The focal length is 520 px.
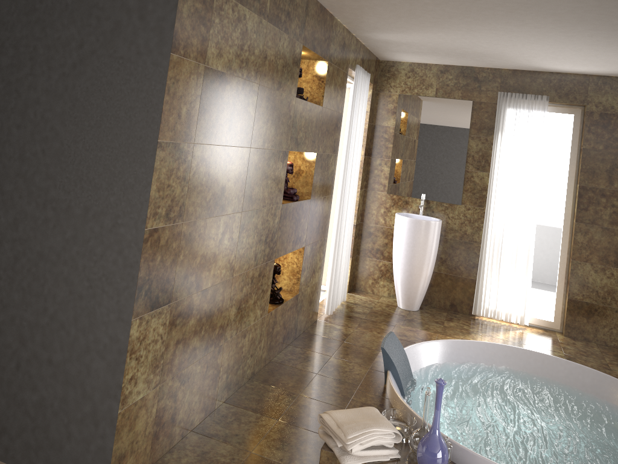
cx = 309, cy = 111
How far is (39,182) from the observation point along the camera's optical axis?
2281 millimetres

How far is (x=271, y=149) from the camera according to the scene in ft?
10.4

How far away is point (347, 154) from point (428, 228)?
1128 millimetres

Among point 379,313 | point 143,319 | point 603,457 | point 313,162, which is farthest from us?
point 379,313

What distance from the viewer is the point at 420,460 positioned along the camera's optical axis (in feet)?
7.43

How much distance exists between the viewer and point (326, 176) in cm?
432

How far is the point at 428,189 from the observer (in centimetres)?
544

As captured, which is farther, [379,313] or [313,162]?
[379,313]

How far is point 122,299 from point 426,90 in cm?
413

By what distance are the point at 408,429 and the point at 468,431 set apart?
48 cm

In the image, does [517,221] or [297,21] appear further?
[517,221]

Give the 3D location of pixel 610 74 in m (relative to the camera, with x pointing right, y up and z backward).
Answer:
(2.84, 0.36, -4.91)

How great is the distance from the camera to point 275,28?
3.06 meters

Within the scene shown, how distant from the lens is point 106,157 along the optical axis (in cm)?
218

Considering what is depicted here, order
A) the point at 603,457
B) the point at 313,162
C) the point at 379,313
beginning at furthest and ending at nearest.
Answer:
the point at 379,313
the point at 313,162
the point at 603,457

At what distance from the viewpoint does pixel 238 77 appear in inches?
106

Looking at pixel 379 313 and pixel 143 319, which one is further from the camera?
pixel 379 313

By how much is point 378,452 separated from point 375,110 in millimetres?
3738

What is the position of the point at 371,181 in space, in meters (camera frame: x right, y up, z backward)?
(0.68, -0.75, -5.66)

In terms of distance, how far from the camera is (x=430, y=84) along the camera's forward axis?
5.55 meters

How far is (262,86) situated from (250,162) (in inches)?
17.2

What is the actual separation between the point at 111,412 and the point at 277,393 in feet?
4.28

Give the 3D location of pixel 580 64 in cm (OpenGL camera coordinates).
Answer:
(244, 42, -468)
